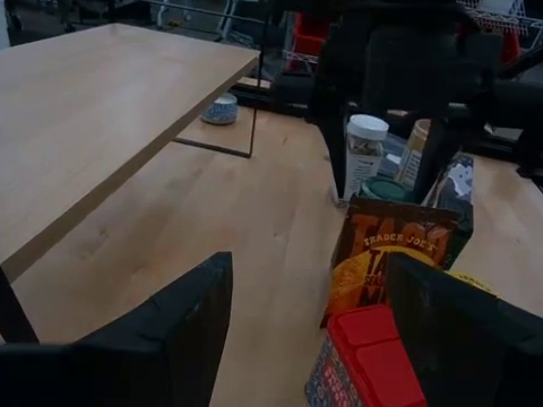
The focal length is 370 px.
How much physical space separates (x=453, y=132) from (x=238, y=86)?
1.750 feet

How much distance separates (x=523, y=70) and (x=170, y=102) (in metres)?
0.587

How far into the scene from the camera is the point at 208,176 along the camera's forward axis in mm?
477

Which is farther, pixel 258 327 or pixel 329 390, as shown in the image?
pixel 258 327

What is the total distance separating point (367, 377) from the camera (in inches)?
7.37

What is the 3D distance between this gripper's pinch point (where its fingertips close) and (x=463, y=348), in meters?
0.048

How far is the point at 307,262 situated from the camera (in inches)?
14.59

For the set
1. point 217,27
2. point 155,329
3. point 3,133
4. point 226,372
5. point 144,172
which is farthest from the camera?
point 217,27

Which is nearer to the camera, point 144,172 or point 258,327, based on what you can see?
point 258,327

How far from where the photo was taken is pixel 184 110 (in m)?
0.272

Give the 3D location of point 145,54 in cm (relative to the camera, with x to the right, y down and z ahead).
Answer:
(-12.9, -15.2, 37.5)

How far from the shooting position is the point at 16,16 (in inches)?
129.47

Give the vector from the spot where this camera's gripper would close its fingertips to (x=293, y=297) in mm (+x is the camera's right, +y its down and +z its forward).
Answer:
(8, 65, 221)

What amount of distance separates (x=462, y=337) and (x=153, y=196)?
0.400 metres

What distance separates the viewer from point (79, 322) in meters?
0.281

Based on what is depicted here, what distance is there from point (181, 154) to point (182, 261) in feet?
0.702

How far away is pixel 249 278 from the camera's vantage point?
1.124 ft

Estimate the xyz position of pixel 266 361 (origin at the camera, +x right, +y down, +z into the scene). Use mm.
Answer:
(-4, 120, 276)

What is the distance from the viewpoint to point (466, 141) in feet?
0.851

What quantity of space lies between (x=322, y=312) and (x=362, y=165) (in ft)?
0.603

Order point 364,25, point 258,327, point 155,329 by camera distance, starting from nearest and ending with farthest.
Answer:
1. point 155,329
2. point 364,25
3. point 258,327

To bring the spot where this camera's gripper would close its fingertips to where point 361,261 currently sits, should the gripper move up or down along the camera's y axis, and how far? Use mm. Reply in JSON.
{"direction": "down", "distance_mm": 22}

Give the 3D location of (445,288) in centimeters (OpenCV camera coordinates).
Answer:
(3.8, 1.9, 7.9)

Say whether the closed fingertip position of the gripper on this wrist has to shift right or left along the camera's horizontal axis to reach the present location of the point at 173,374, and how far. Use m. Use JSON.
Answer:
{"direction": "left", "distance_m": 0.029}

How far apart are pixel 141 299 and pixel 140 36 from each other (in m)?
0.307

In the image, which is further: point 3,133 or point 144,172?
point 144,172

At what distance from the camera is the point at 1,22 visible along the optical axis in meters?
2.115
